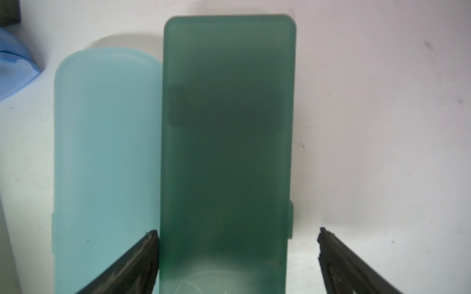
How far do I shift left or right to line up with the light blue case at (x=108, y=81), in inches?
3.3 left
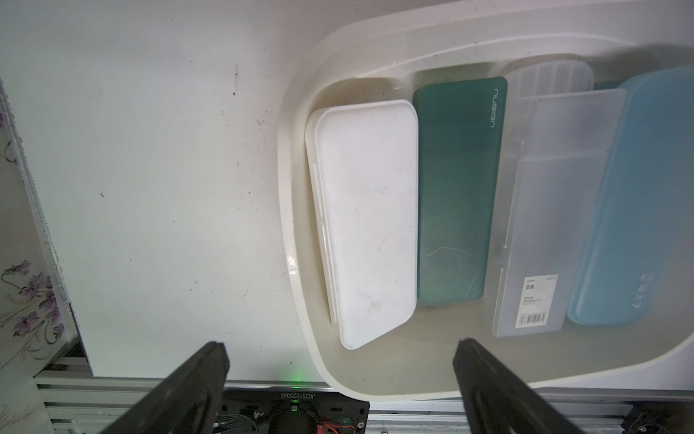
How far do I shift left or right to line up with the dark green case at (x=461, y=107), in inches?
3.7 right
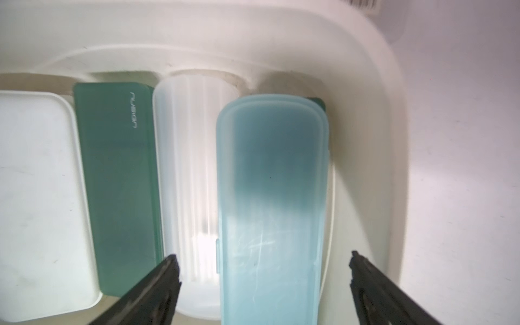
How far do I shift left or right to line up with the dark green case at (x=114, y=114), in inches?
4.9 left
